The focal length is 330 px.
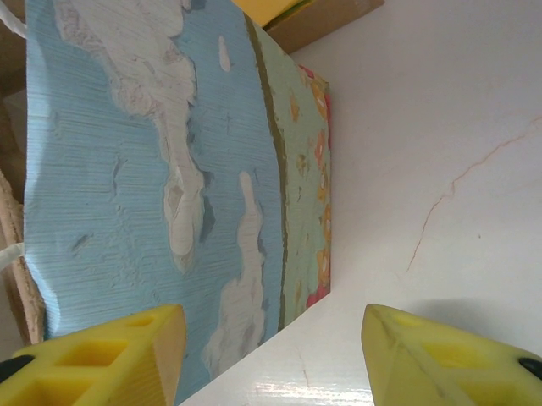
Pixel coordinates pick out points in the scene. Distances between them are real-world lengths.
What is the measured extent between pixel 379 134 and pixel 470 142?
0.250ft

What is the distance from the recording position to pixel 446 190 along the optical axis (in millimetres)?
287

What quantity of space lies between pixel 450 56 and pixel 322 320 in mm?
272

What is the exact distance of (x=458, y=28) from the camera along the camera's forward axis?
0.29 m

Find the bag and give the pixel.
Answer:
(152, 169)

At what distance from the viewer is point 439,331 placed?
0.07 metres

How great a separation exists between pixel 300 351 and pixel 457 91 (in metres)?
0.28

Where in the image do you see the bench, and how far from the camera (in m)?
(440,169), 0.291 m

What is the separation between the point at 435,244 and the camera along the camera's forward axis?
0.29m

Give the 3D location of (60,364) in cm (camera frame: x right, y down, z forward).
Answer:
(-4.0, 3.1, 6.2)

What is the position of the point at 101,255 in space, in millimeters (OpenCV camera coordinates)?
(-57, 18, 113)

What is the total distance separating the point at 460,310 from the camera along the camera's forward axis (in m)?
0.27

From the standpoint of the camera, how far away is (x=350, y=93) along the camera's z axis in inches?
13.13

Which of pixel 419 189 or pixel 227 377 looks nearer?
pixel 419 189

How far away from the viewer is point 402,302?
295 mm

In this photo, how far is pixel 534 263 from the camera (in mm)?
255

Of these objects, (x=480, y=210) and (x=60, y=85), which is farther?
(x=480, y=210)

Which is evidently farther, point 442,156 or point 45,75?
point 442,156

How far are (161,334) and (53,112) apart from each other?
0.08 m
